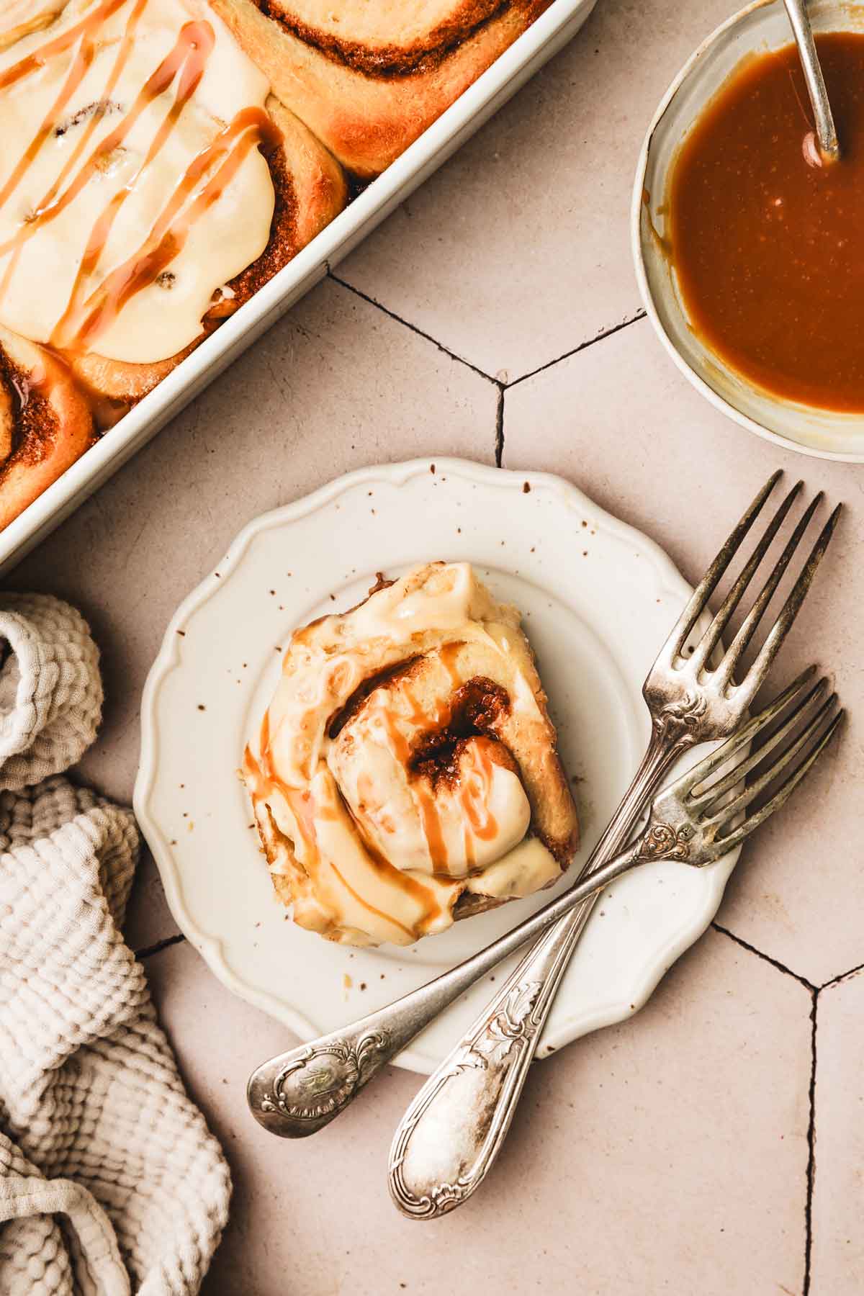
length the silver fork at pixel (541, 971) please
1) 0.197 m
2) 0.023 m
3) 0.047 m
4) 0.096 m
1)
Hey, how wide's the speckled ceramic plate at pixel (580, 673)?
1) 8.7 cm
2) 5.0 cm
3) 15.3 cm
3)
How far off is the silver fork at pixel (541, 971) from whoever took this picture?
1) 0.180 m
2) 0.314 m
2)
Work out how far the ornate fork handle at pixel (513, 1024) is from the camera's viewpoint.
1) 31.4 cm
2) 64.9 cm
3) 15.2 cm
1)
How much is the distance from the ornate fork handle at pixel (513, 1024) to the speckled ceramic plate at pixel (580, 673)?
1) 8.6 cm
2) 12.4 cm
1)
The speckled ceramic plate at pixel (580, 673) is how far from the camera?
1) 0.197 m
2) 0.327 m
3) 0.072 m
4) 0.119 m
2)
